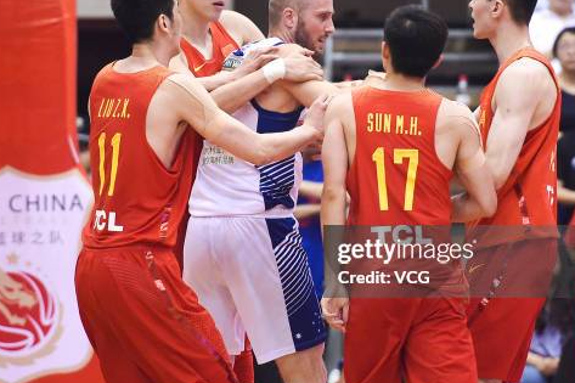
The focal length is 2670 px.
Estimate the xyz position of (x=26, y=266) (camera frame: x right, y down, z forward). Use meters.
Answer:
(-1.48, 0.43, 15.07)

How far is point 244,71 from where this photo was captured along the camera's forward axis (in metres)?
12.2

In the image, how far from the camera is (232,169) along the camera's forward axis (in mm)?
12756

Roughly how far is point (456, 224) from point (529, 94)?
30.9 inches

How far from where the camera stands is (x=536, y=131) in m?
12.1

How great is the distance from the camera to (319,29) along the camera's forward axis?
12.7 m

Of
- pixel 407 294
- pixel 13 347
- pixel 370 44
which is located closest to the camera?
pixel 407 294

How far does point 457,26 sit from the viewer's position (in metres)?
24.6

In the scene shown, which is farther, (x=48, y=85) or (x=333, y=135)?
(x=48, y=85)

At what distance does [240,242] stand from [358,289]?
1.36m

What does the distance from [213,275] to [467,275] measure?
1329mm

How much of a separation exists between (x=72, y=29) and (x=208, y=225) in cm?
308

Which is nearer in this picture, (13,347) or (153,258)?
(153,258)

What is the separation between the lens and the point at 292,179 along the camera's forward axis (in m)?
12.7

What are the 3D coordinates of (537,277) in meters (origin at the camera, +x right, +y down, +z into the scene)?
(1.13, 0.39, 12.12)

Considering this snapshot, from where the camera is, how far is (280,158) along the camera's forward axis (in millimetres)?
11639

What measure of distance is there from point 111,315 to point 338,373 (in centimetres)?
564

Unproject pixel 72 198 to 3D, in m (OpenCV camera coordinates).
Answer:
(-1.22, 0.04, 15.11)

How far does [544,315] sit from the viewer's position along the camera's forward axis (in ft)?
56.4

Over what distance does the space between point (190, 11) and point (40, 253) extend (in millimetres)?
2472

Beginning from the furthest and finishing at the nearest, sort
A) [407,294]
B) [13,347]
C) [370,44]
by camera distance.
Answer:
[370,44] → [13,347] → [407,294]

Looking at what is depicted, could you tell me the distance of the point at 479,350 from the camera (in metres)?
12.0

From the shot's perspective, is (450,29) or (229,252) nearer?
(229,252)
